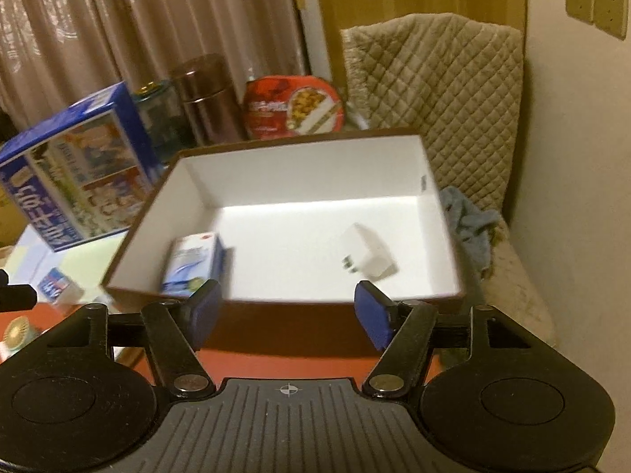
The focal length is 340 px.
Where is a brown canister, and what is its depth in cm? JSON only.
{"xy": [208, 99], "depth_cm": 57.2}
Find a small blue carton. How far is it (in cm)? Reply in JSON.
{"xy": [55, 283], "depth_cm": 43.7}
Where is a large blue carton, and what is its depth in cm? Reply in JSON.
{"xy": [75, 166], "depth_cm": 44.3}
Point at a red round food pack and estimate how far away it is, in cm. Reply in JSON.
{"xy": [294, 108], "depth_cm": 59.3}
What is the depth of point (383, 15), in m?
0.57
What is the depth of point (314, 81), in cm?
55.1
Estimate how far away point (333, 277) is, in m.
0.40
